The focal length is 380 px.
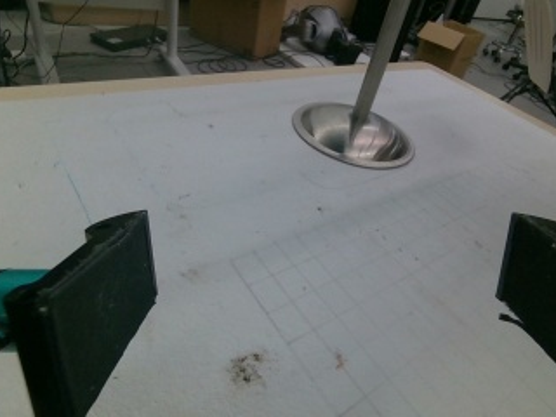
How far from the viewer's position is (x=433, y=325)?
25.5 centimetres

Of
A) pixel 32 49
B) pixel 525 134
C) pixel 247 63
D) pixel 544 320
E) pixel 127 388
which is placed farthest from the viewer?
pixel 247 63

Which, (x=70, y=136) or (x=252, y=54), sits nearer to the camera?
(x=70, y=136)

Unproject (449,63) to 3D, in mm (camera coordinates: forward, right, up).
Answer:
(2547, 1178, 998)

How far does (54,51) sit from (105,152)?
1971mm

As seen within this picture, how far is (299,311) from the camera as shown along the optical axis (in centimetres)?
24.4

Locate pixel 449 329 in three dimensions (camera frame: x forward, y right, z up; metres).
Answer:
(0.256, 0.118, -0.083)

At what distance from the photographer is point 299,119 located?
445 mm

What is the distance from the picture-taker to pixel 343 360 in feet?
0.735

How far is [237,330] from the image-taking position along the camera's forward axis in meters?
0.226

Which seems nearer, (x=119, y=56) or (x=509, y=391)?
(x=509, y=391)

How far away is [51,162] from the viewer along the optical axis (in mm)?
312

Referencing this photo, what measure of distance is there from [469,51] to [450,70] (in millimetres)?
219

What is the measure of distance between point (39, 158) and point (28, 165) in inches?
0.43

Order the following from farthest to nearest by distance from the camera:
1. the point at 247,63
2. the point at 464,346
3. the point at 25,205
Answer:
the point at 247,63, the point at 25,205, the point at 464,346

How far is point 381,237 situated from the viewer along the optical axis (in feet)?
1.037

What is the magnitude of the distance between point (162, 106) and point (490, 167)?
0.395 m

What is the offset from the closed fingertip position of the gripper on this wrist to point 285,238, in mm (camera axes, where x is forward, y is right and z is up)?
(181, -7, -16)

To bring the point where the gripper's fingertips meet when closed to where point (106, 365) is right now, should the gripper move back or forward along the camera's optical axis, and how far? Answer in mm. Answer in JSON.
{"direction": "back", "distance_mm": 42}

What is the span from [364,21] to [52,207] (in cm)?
307.0

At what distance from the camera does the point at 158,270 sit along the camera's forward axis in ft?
0.819

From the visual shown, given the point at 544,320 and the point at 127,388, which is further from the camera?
the point at 127,388

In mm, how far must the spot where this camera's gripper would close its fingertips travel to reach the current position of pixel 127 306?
57

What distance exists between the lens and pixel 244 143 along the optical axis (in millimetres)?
389

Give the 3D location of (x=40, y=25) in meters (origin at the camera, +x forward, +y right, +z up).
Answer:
(1.622, -1.008, 0.781)

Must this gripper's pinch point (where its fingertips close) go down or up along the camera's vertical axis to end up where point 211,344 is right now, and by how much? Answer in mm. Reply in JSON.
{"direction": "down", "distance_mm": 71}

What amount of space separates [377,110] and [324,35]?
2.173 meters
